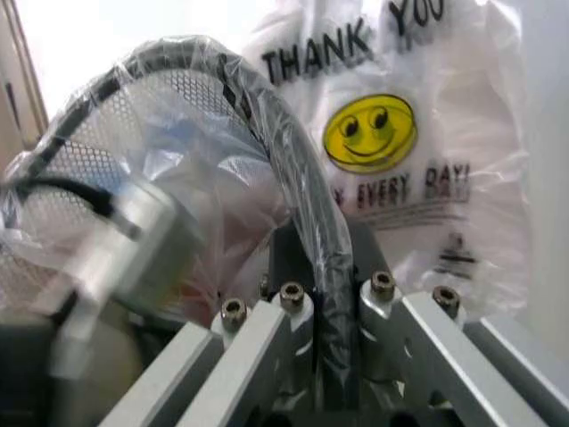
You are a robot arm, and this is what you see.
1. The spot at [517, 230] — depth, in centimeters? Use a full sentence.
From where the picture was taken, the spot at [517, 230] is about 28.1 cm away.
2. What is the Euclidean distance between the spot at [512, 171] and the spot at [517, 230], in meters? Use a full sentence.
The 3D distance between the spot at [512, 171] and the spot at [517, 230] comes to 0.045 m.
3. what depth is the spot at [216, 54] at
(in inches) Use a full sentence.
The spot at [216, 54] sits 5.1 in from the camera.
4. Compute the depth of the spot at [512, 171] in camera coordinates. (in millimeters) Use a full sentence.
Relative to the camera, the spot at [512, 171] sits at a depth of 271 mm.
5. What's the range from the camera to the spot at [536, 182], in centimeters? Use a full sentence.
Along the camera's viewing axis, the spot at [536, 182] is 32.6 cm out.
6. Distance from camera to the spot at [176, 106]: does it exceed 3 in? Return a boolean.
True
